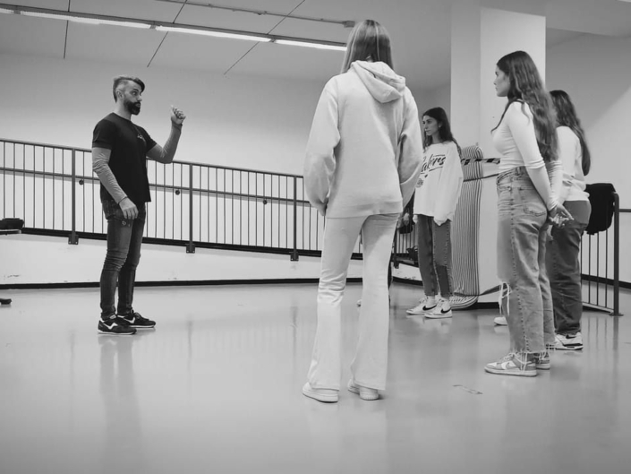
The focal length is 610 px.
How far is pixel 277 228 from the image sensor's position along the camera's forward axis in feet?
31.6

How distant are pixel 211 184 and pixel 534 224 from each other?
695 centimetres

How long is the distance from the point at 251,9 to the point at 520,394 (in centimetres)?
496

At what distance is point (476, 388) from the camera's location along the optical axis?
2555 mm

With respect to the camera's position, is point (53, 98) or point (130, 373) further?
point (53, 98)

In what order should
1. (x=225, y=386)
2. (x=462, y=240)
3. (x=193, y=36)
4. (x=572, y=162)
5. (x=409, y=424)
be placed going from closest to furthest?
(x=409, y=424)
(x=225, y=386)
(x=572, y=162)
(x=462, y=240)
(x=193, y=36)

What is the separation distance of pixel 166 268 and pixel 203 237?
1815 mm

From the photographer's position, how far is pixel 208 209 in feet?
29.4

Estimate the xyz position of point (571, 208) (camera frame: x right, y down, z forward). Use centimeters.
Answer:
(138, -15, 330)

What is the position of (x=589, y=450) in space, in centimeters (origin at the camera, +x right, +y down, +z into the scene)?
(81, 63, 181)

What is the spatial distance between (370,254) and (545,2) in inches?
151

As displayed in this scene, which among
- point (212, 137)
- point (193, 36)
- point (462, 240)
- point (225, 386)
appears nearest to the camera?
point (225, 386)

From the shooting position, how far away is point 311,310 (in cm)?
514

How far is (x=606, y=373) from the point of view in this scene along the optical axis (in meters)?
2.82

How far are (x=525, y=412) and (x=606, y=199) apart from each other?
7.92 feet

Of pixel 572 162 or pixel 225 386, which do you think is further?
pixel 572 162

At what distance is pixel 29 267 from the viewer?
6605 mm

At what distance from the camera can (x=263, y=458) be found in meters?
1.73

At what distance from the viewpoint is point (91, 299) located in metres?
5.66

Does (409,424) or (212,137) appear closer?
(409,424)

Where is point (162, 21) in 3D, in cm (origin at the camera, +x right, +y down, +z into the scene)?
(-165, -232, 659)

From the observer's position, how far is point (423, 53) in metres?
7.99

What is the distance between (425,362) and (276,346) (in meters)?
0.86
